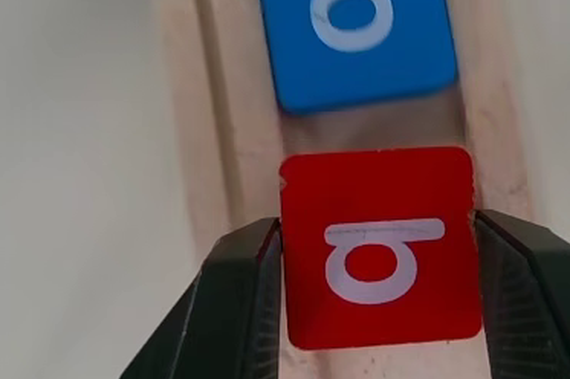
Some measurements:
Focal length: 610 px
### The red tile at 381,252: how wide? A rough figure will do.
30 millimetres

